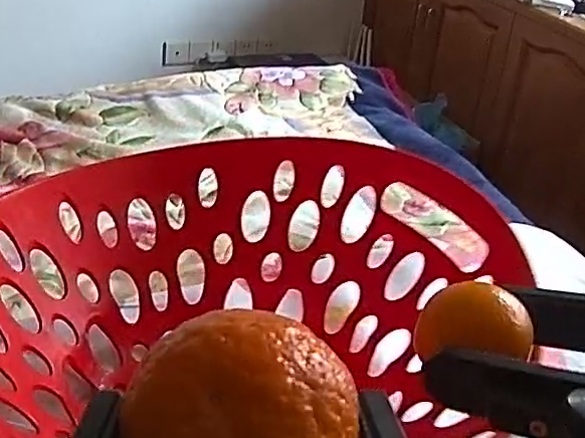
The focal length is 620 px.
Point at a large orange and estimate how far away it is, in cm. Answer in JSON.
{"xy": [239, 414], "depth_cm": 9.2}
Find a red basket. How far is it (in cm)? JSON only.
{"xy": [66, 277], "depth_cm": 29.2}
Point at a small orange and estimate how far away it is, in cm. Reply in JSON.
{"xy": [474, 313], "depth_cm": 16.0}
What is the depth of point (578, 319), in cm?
16.3
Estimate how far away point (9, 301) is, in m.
0.265
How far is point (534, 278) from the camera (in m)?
0.233
